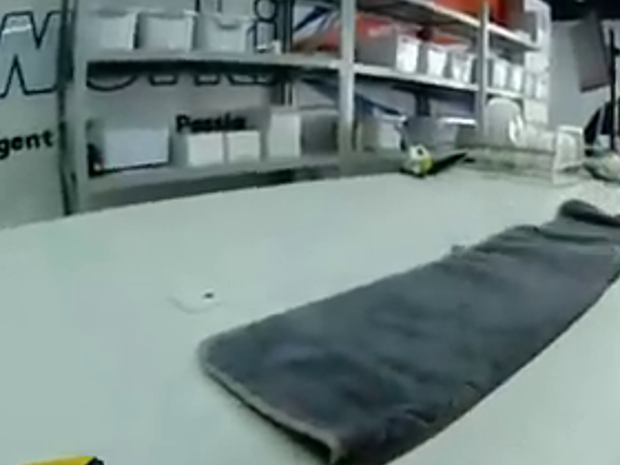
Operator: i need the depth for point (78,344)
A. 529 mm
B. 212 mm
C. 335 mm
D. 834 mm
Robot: C
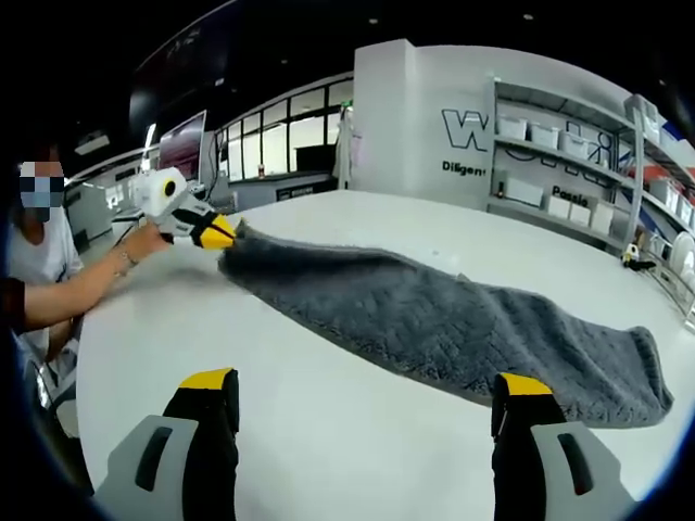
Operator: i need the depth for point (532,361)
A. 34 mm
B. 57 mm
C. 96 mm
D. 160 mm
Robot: D
